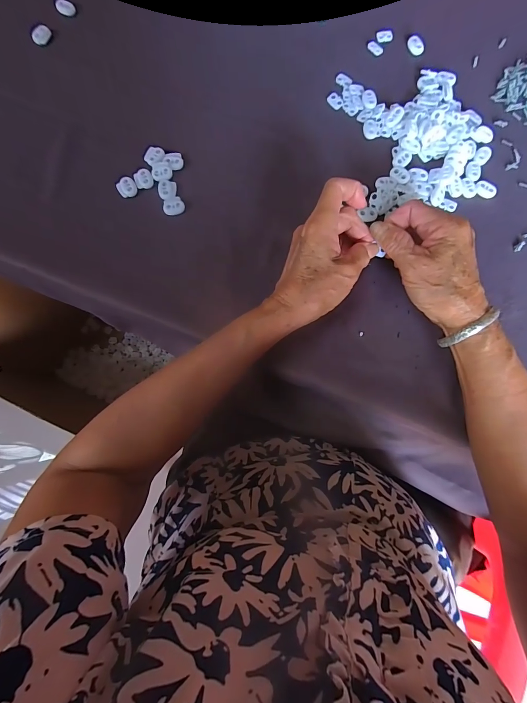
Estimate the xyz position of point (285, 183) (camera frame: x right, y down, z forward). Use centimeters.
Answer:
(2.4, -18.6, 35.4)

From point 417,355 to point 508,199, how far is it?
8.16 inches

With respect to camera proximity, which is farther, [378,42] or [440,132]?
[378,42]

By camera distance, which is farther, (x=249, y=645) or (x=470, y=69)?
(x=470, y=69)

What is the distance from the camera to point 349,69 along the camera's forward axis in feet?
1.24

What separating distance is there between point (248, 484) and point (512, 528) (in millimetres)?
232

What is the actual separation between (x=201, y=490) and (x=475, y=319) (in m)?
0.31

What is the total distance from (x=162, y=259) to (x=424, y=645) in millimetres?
377

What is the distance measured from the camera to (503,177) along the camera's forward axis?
0.36m

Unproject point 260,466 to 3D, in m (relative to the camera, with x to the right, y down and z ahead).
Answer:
(-0.004, 0.120, 0.335)

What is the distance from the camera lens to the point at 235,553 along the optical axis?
0.716 feet

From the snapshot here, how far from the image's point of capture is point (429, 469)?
364 mm

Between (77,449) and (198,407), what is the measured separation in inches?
4.08

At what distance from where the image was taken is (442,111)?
35.7 cm

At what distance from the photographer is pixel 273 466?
328 mm

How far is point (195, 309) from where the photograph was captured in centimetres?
34.0

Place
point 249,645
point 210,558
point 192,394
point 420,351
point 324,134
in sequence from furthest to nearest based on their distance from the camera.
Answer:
point 324,134
point 420,351
point 192,394
point 210,558
point 249,645

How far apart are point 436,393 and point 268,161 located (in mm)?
308

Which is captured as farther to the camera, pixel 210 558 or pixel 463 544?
pixel 463 544

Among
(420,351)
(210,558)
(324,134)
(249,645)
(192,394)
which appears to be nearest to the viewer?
(249,645)

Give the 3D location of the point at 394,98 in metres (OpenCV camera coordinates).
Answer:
(0.151, -0.292, 0.369)

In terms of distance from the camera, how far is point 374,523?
0.28 m

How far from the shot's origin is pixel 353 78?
37.5 centimetres
